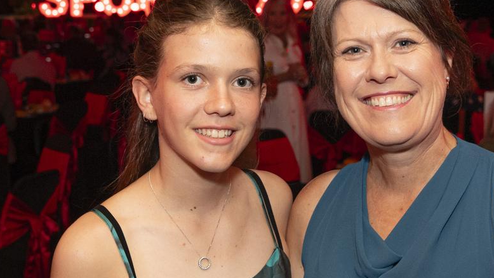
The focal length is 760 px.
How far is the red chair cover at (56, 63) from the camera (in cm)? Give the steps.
Edges: (50, 52), (64, 77)
Actual size ≈ 36.0 cm
Size in pixels = √((64 − 50)² + (77 − 52)²) = 29 px
Depth = focal length × actual size / size in pixels = 760 × 36.0 / 29 = 943.4 cm
